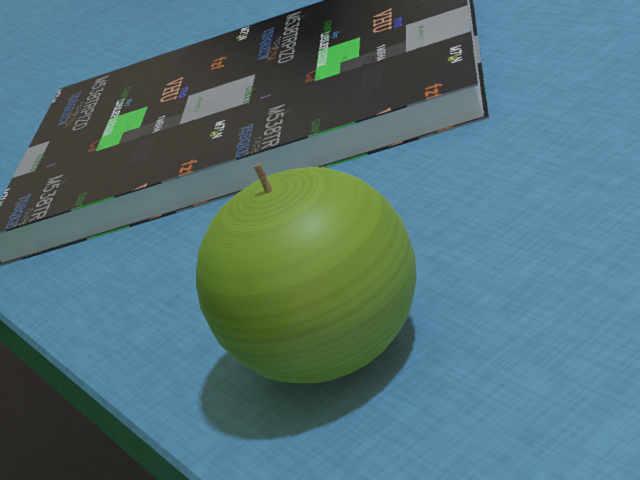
In this photo, of the point at [60, 123] and the point at [456, 62], the one closer to the camera is the point at [456, 62].
The point at [125, 457] and the point at [119, 165] are 1200 mm apart.
The distance from the point at [464, 207] to the point at [456, 62] is 98 mm.
